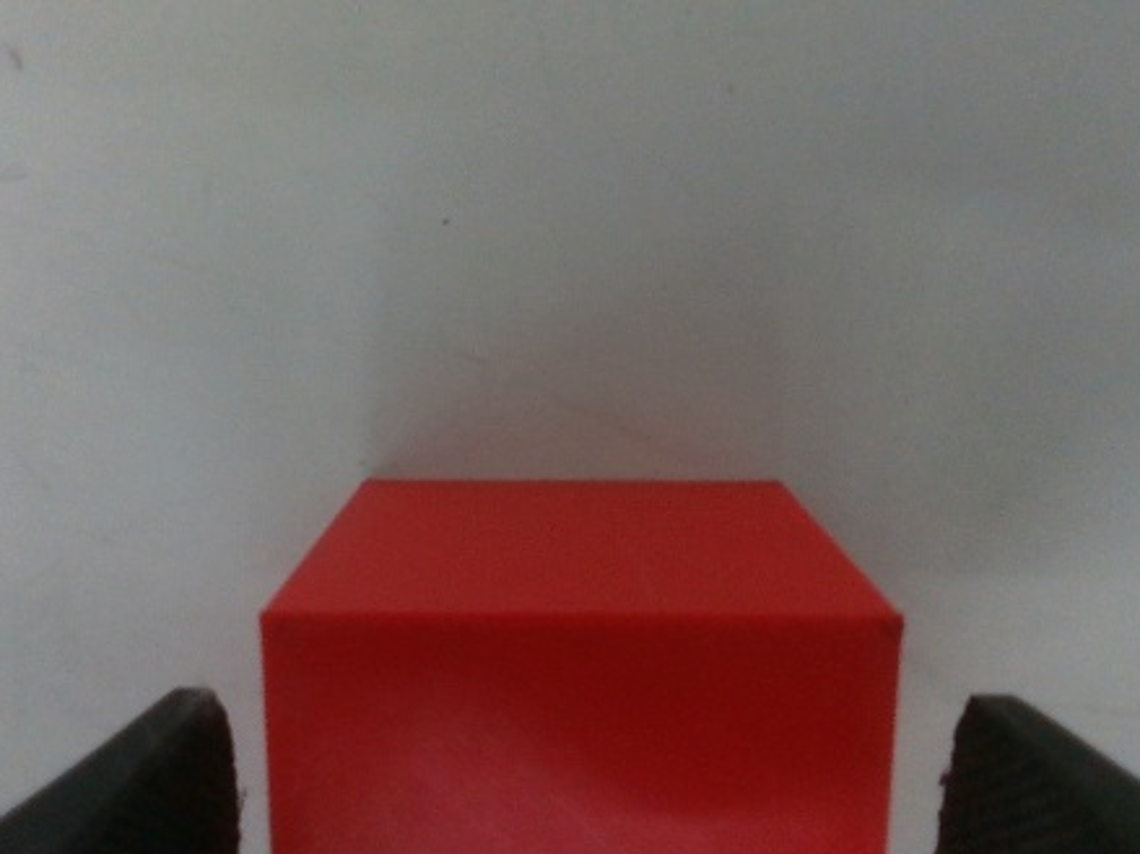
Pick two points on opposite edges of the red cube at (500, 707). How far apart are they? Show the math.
Physical size ≈ 5.4 cm
Opposite edges: (266, 707), (894, 707)
Apparent size = 894 - 266 = 628 px
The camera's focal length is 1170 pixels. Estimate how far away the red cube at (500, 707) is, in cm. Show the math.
Distance from the camera = focal length · physical size / apparent size = 1170 · 5.4 / 628 = 10.1 cm
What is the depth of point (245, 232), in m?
0.143
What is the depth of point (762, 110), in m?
0.140
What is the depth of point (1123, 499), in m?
0.150
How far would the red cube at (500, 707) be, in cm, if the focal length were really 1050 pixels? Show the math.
Distance from the camera = focal length · physical size / apparent size = 1050 · 5.4 / 628 = 9.0 cm
